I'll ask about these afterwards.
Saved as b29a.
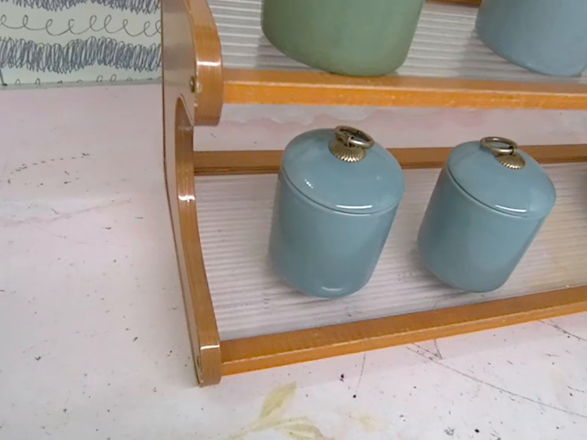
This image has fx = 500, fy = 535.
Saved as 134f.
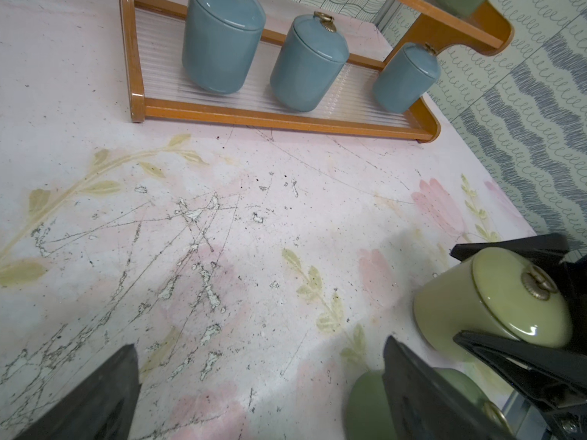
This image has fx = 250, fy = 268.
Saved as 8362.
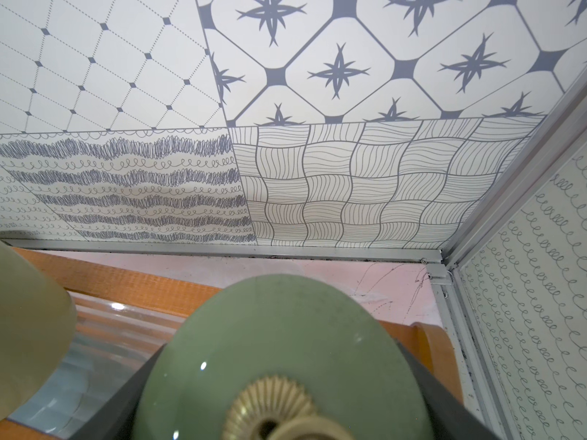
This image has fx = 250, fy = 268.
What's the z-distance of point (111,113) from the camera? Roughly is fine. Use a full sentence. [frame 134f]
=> Seen from the camera, point (111,113) lies at a depth of 23 centimetres.
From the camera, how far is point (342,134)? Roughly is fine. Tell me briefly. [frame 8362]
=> The distance between the lens and point (342,134) is 32 centimetres.
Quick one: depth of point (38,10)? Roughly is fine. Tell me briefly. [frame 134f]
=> The distance between the lens and point (38,10) is 23 centimetres.
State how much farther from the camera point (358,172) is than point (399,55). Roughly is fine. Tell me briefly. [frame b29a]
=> The range offset of point (358,172) beyond point (399,55) is 4 centimetres.
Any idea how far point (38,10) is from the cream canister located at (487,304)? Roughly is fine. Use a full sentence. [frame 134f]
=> Going straight from point (38,10) to the cream canister located at (487,304) covers 50 centimetres.
